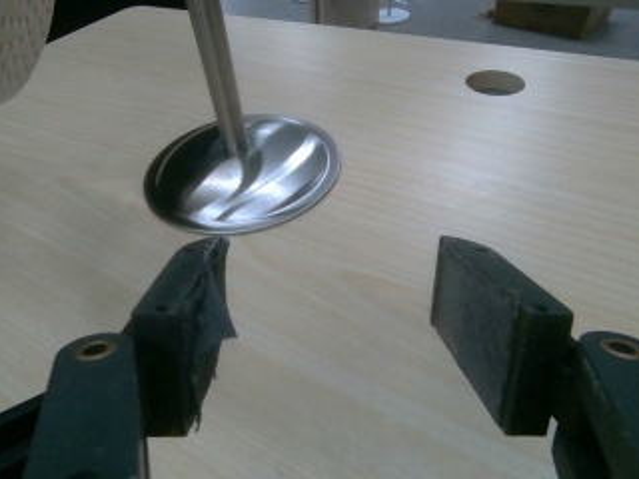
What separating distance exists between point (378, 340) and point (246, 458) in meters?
0.09

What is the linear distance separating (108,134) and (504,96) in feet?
1.15

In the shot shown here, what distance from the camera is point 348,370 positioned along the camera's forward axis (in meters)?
0.22

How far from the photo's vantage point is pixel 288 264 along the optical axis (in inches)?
10.45

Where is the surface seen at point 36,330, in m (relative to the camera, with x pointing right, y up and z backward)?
(-0.164, -0.053, -0.240)

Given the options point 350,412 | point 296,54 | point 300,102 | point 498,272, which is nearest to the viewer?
point 498,272

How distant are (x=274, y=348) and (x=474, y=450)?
0.10m

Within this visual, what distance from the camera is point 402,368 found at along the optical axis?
0.22m

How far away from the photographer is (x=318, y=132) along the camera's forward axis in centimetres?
34.8

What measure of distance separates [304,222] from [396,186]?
0.236 ft

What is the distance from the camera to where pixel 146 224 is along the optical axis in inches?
11.67

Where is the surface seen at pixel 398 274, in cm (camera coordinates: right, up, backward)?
(4.5, -2.0, -25.6)

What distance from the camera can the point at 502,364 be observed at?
2.92 inches

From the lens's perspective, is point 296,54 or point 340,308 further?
point 296,54

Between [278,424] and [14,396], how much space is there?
139mm

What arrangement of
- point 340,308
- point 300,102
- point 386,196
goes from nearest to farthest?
point 340,308, point 386,196, point 300,102

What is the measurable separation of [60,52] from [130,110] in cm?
21.3

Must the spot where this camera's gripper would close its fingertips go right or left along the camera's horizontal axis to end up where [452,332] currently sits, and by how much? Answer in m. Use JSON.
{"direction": "right", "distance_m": 0.026}

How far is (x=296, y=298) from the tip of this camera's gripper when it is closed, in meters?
0.14

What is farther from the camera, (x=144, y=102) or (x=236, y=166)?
(x=144, y=102)

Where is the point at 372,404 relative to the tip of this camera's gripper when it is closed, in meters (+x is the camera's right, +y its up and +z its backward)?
(0.023, -0.070, -0.091)

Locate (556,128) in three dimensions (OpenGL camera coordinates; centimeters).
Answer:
(18.4, 8.6, -34.9)

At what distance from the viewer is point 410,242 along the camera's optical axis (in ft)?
0.90

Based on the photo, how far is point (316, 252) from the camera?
10.68 inches

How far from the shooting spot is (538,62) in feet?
1.40

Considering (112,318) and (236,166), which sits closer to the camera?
(112,318)

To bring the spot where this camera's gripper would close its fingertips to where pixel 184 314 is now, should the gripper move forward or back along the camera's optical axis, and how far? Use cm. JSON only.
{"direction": "back", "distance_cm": 4.4}
